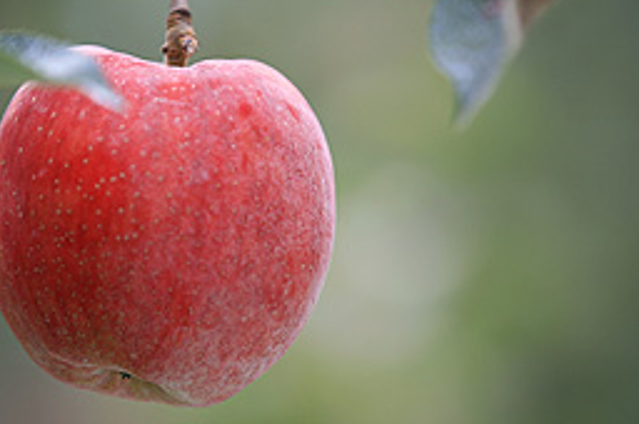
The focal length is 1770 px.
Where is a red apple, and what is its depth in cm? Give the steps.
Location: (160, 225)
Edge pixels: (3, 313), (325, 138)
Span in pixels = √((325 - 3)² + (313 - 138)²) = 366 px
Actual span ≈ 8.5 cm
Distance = focal length · actual span / span in pixels = 1770 · 8.5 / 366 = 41.1 cm
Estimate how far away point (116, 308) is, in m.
0.406
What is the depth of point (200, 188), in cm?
40.5
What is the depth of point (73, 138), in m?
0.408
